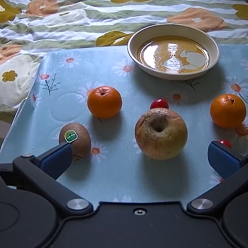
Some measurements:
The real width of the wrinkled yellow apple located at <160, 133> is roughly 0.07 m.
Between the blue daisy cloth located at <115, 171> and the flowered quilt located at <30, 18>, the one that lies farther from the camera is the flowered quilt.
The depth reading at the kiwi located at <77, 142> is 0.28 m.
